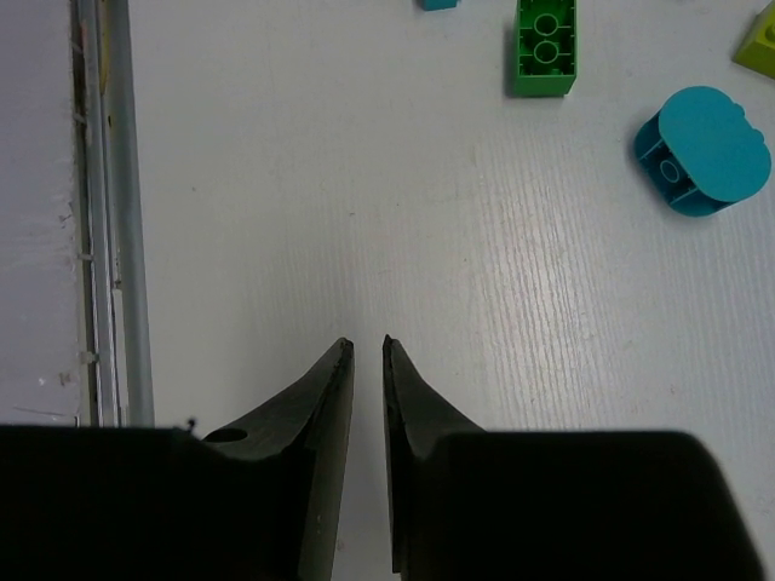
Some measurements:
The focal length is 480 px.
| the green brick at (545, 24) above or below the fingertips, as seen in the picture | above |
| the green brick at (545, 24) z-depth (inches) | 10.4 |
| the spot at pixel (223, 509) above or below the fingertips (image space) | below |
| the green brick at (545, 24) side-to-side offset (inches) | right 3.7 |
